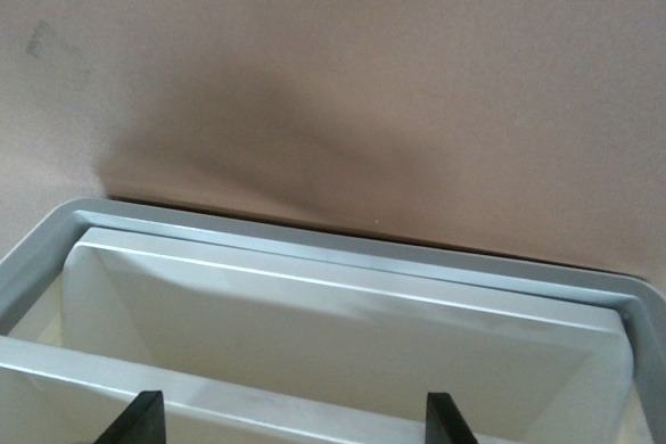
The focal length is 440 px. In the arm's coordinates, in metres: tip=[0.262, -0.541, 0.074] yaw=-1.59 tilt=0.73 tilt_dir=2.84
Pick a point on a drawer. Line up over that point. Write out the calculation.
Drawer: at (342, 315)
Where the gripper would land: (294, 417)
Gap right in the image: about 0.006 m
Gap up in the image: about -0.014 m (measured in the arm's xy plane; from this camera angle, the point appears above the landing spot)
Image right, in the arm's axes = (cos(yaw), sin(yaw)) = (cos(-1.59), sin(-1.59)) = (-0.019, -1.000)
Image up, in the arm's axes = (-sin(yaw), cos(yaw)) = (1.000, -0.019)
Move = gap right * image right + gap up * image up = 0.006 * (-0.019, -1.000) + (-0.014) * (1.000, -0.019) = (-0.014, -0.006) m
New position = tip + move = (0.262, -0.541) + (-0.014, -0.006) = (0.248, -0.547) m
Distance to move = sqrt((-0.014)^2 + (-0.006)^2) = 0.015 m
Lined up to begin with (within 0.02 m)? 0.015 < 0.02, so yes
